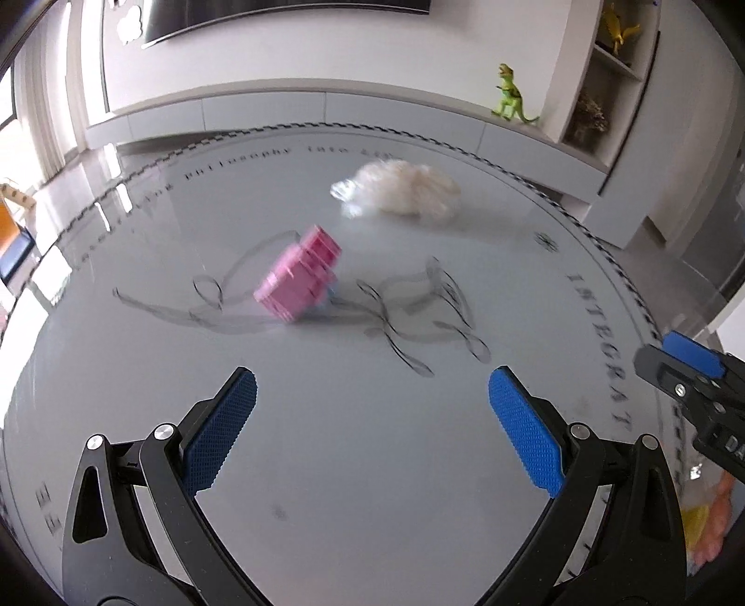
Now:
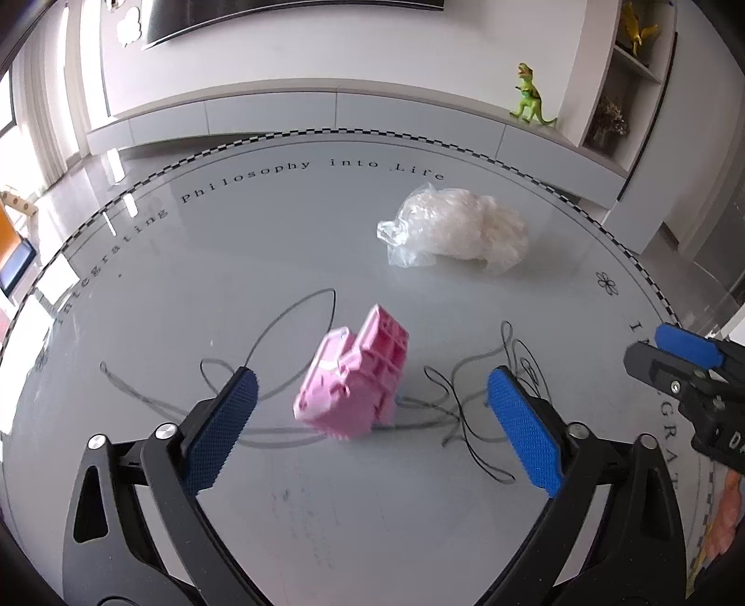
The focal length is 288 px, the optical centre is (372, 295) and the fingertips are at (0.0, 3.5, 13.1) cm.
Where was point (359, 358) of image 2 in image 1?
[300, 253]
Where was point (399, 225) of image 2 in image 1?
[347, 185]
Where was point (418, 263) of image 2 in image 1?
[363, 214]
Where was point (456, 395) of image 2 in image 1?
[382, 302]
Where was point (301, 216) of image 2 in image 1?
[279, 187]
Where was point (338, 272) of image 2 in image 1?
[301, 221]
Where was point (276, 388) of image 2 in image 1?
[246, 292]
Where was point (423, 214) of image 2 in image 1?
[366, 176]
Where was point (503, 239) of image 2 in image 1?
[432, 195]
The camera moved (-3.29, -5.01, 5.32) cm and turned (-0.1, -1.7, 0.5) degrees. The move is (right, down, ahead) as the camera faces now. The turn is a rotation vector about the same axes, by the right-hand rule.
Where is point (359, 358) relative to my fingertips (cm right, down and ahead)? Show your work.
Match in image 1: (300, 253)
Lens distortion: small
Corrected for the turn = (300, 253) rotated by (0.1, 1.7, -0.5) degrees = (309, 253)
Disparity in y = 253 - 358 = -105 px
Pixels from centre = 253 - 295 = -42 px
Depth = (focal length * move down - pixels from centre * move ahead) / disparity = (288 * (-5.01) - (-42) * 5.32) / (-105) = (-1442.88 - (-223.44)) / (-105) = -1219.44 / (-105) = 11.6 cm
Right of the camera = (x - centre x) * depth / focal length = (359 - 372) * 11.6 / 288 = -0.5 cm
Down from the camera = (y - centre y) * depth / focal length = (358 - 295) * 11.6 / 288 = 2.5 cm
From the fingertips = (right, down, depth) - fingertips = (-0.5, 2.5, 11.6) - (0.0, 3.5, 13.1) = (-0.5, -1.0, -1.5) cm
Is that point where the fingertips would close? maybe
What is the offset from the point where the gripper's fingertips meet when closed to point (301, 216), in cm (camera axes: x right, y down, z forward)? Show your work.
Match in image 1: (279, 187)
Lens distortion: too large to triangulate
Estimated depth: about 23.2 cm
Right of the camera: about -6.0 cm
Down from the camera: about -6.6 cm
From the fingertips = (right, down, depth) - fingertips = (-6.0, -6.6, 23.2) - (0.0, 3.5, 13.1) = (-6.0, -10.1, 10.1) cm
Is that point where the fingertips would close? no
